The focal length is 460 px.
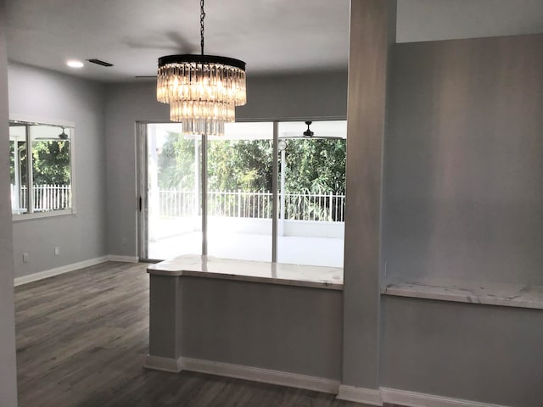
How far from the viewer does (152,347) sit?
132 inches

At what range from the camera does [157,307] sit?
3293 millimetres

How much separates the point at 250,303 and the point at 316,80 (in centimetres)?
369

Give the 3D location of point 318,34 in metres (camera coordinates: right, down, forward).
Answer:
(0.42, -1.52, 4.14)

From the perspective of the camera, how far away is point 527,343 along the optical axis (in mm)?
2635

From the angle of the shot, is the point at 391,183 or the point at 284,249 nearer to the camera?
the point at 391,183

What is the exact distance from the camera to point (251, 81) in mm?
6301

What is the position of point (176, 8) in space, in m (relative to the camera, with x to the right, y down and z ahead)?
(-0.71, -1.46, 3.46)

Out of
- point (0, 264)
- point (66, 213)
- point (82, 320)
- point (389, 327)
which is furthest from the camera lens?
point (66, 213)

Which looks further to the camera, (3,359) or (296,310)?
(296,310)

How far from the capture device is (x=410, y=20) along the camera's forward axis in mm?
3621

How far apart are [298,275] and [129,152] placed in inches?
183

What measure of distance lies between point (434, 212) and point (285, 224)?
3.48 meters

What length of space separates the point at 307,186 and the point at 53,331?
11.7 ft

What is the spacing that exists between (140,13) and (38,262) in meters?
3.77

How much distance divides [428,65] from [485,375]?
194cm

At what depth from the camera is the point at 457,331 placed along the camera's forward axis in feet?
9.02

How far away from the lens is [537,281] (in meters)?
2.90

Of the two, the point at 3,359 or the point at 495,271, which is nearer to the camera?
the point at 3,359

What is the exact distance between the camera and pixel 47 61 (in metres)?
5.41

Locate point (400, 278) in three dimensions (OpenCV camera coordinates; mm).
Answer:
(853, 499, 3066)

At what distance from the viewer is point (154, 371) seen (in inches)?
130

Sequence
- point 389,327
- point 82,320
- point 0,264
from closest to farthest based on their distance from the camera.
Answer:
point 0,264, point 389,327, point 82,320
